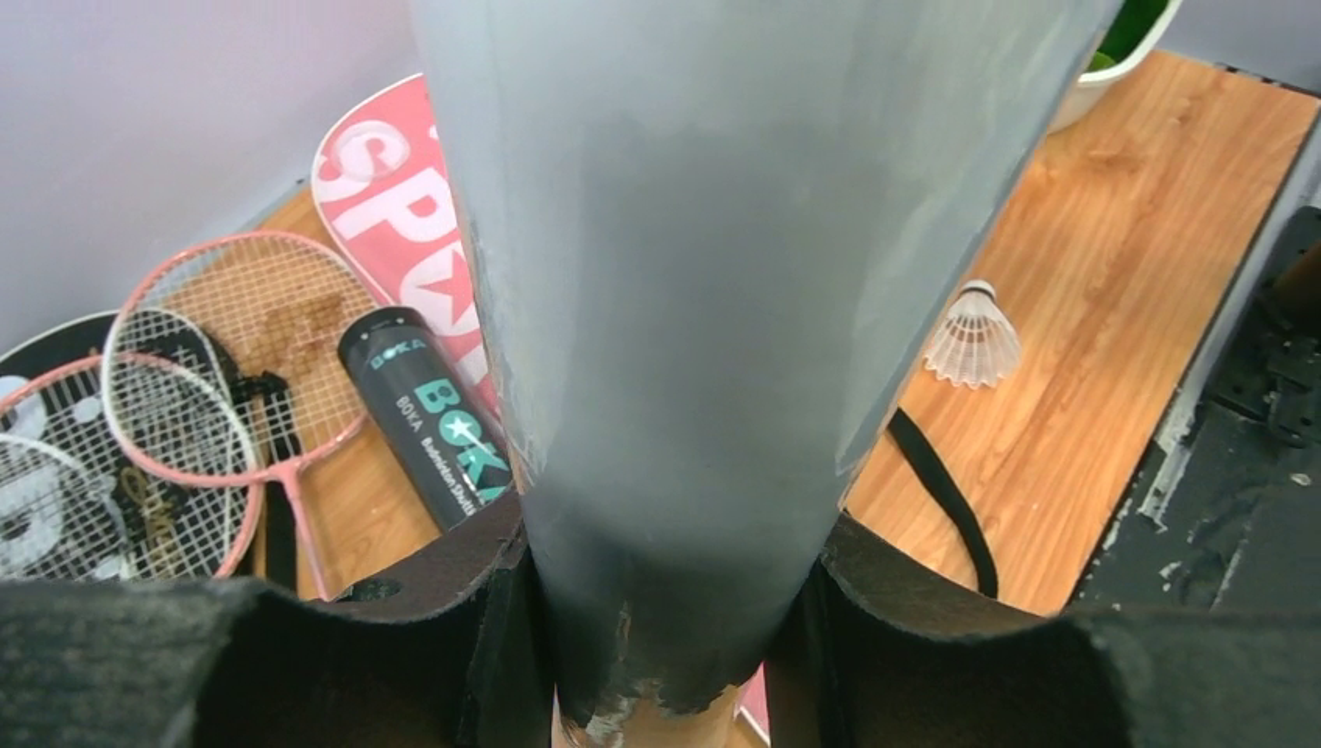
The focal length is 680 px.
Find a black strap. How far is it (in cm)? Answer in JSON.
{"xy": [915, 448], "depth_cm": 45.2}
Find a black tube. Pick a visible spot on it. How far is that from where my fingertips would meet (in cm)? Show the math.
Where the fingertips would meet: pixel (666, 459), depth ~ 14.9 cm
Black tube: pixel (438, 432), depth ~ 41.4 cm
Forward = object depth - fingertip depth = 41.4 - 14.9 = 26.5 cm
Right of the fingertips ~ -14.3 cm
Down from the fingertips ~ 1.4 cm
Distance = sqrt(forward**2 + right**2 + down**2) = sqrt(26.5**2 + (-14.3)**2 + 1.4**2) = 30.1 cm
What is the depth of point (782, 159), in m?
0.044
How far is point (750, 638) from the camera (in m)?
0.095
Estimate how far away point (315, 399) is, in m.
0.505
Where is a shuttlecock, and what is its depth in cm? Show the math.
Location: (974, 349)
Opposite edges: (955, 386), (998, 308)
Size in pixels = sqrt((998 - 955)**2 + (386 - 308)**2) = 89 px
True size ~ 6.1 cm
Depth = focal length * true size / size in pixels = 680 * 6.1 / 89 = 46.6 cm
